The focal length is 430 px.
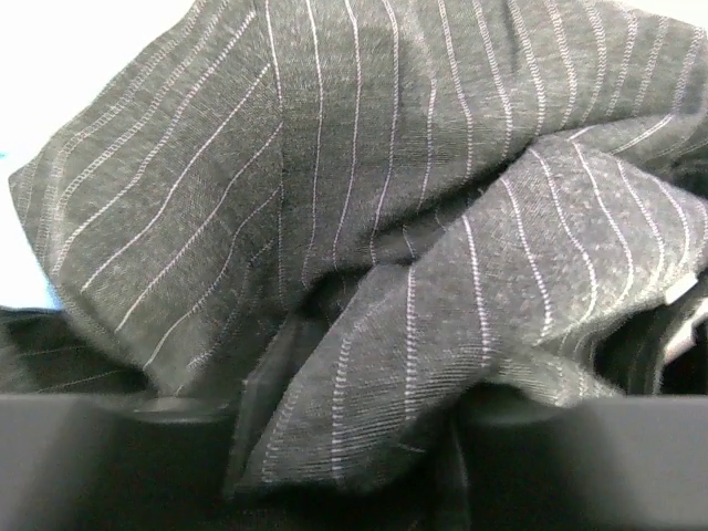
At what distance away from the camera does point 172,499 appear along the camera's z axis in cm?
4.1

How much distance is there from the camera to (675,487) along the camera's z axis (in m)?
0.030

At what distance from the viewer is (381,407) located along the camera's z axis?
0.066 meters

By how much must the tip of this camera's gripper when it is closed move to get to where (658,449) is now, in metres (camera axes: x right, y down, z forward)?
(0.025, -0.006, -0.117)

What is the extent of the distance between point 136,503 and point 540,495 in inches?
1.33

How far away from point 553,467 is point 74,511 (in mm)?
35

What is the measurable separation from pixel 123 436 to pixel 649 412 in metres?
0.042

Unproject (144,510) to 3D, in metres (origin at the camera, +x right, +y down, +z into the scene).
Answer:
(-0.018, 0.021, 0.037)

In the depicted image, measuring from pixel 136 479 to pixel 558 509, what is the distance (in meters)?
0.033

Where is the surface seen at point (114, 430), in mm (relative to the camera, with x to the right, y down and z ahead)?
(-19, 13, 33)

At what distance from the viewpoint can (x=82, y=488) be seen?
3.0 centimetres

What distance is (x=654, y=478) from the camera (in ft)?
0.101

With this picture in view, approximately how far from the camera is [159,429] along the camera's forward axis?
3.8cm

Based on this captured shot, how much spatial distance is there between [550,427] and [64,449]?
3.7 centimetres

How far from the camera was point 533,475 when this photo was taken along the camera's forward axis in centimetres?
3.6

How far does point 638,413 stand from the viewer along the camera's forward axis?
0.111ft

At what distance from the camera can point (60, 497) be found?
0.030 meters

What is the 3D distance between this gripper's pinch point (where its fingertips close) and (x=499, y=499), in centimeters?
10.6

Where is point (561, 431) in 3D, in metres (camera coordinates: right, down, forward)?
(0.016, 0.013, 0.033)
